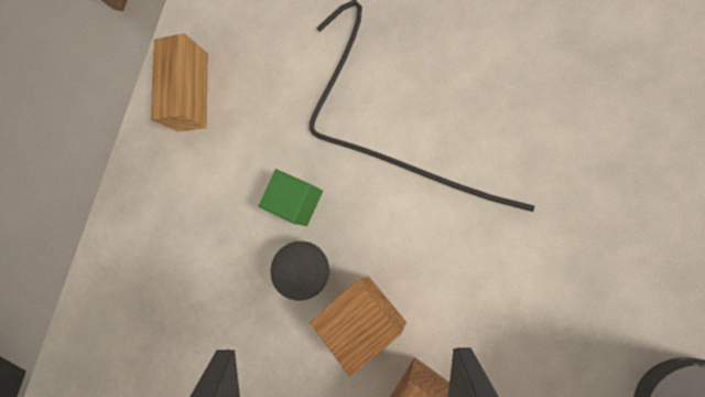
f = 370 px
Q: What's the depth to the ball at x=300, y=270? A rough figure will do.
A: I'd say 245 millimetres.
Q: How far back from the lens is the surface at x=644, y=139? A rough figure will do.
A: 245 millimetres, roughly.
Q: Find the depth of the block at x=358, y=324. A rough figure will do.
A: Estimated at 230 millimetres.
